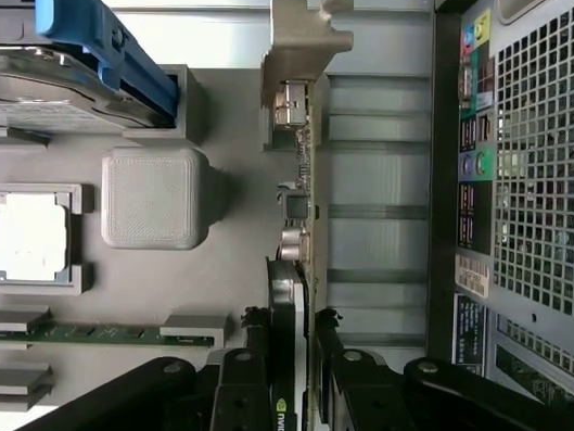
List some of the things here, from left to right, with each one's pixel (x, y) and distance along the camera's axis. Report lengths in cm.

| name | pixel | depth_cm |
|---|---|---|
| gray plastic holder | [190, 126] | 22.9 |
| gray plastic holder | [216, 328] | 23.8 |

